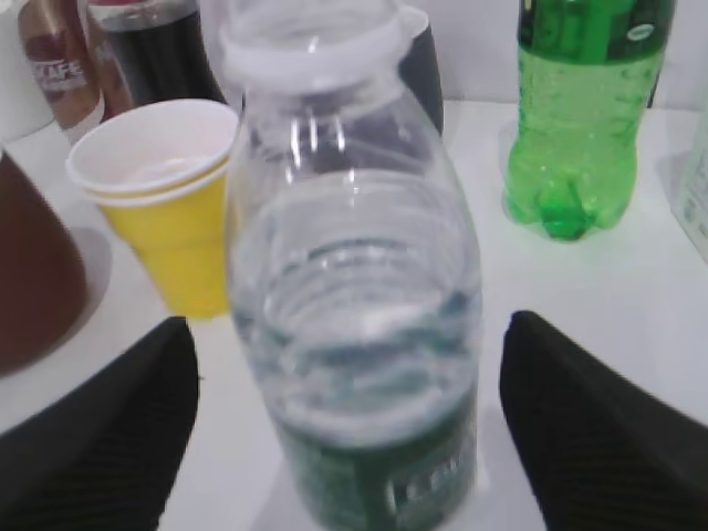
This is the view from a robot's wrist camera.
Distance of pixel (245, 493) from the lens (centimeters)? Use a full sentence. Relative to the camera, pixel (245, 493) sits at a depth of 20.7 centimeters.
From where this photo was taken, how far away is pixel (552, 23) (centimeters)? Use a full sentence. Pixel (552, 23) has a depth from the camera of 21.8 centimeters.
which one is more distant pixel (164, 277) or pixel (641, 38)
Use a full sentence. Between pixel (641, 38) and pixel (164, 277), the one that lies farther from the camera is pixel (164, 277).
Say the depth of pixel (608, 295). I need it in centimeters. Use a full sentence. Pixel (608, 295) is at a depth of 25.2 centimeters.
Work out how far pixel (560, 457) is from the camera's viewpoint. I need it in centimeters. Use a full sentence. From the look of it, pixel (560, 457) is 9.3 centimeters from the camera.
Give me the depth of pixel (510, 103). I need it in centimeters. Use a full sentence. The distance between the lens and pixel (510, 103) is 40.9 centimeters.
